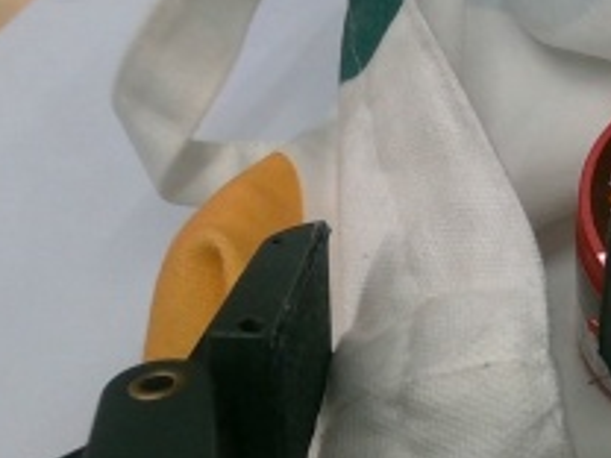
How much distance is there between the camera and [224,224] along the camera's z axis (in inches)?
6.59

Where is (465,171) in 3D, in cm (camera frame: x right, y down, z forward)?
(2.3, -0.8, 8.9)

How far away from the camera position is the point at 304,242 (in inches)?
3.74

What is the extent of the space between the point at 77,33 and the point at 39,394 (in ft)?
0.661

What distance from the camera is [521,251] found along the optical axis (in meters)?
0.081

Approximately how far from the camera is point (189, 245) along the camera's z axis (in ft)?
0.550

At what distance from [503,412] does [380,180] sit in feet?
0.143

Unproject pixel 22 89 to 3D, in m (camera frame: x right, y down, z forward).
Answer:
(-0.142, -0.071, 0.349)

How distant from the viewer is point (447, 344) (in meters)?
0.080

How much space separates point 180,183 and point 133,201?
0.252 feet

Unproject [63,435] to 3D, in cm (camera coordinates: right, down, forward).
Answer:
(-8.2, 7.1, 23.1)

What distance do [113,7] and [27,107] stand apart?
72 mm

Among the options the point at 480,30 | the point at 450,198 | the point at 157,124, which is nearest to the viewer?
the point at 450,198

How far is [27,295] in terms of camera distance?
0.272m

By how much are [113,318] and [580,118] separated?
18.2cm

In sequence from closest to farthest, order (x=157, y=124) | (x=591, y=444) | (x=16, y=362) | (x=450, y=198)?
(x=450, y=198) < (x=591, y=444) < (x=157, y=124) < (x=16, y=362)

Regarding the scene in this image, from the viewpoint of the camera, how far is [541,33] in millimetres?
203

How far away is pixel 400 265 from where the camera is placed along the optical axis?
0.300 ft

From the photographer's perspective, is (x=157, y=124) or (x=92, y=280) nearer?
(x=157, y=124)

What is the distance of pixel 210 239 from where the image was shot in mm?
165

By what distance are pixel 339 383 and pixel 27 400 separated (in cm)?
18.9

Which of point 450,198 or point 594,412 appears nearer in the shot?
point 450,198

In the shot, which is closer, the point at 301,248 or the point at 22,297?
the point at 301,248
